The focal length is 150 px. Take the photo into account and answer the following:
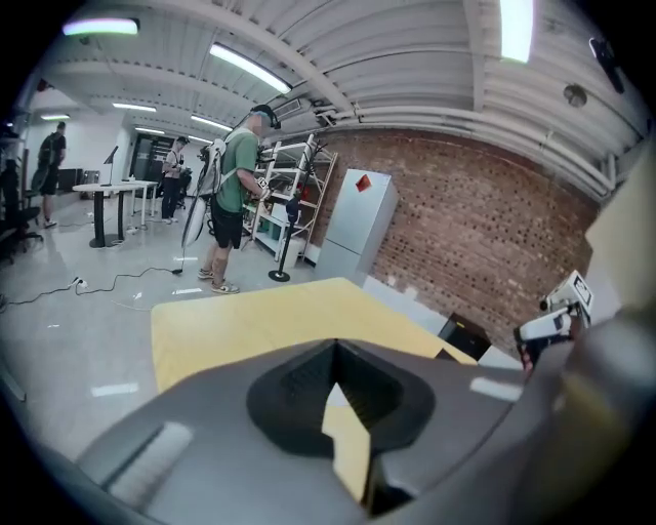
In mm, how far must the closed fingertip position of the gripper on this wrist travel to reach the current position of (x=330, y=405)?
171

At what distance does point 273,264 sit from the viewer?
2.328 metres

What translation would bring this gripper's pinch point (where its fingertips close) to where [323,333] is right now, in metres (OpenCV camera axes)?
(-0.027, 0.103, 0.210)

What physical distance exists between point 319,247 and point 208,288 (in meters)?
1.810

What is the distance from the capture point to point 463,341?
109.6 centimetres

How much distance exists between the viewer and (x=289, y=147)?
2196 millimetres

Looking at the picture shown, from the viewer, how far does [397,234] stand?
1.915m

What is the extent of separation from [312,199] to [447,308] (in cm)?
272.1

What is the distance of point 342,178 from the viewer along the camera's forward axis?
2.378m

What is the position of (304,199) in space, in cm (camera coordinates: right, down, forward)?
(-46.0, -106.7, 250.6)

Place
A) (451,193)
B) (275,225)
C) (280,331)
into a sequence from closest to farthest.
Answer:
1. (280,331)
2. (451,193)
3. (275,225)

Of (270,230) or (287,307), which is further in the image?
(270,230)

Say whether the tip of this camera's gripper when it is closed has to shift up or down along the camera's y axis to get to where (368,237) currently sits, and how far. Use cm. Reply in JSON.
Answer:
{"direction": "up", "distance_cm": 30.3}

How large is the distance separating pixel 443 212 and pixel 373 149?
140.9 centimetres

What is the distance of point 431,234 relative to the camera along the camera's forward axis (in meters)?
1.664

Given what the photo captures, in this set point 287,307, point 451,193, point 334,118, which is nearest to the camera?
point 287,307

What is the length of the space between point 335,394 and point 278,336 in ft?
0.470

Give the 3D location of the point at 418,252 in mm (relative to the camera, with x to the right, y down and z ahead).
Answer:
(1068, -115, 1763)

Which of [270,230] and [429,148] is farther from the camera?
[270,230]

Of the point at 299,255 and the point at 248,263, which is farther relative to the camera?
the point at 299,255

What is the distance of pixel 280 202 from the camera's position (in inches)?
115.59

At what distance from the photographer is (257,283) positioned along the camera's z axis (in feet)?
5.627

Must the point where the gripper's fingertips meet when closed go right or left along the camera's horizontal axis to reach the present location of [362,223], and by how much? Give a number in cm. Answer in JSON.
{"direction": "right", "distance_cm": 30.2}

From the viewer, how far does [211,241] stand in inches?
90.84

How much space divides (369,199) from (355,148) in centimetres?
144.2

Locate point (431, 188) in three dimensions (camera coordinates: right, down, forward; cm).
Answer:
(121.9, -91.2, 161.3)

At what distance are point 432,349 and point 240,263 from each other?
230.1cm
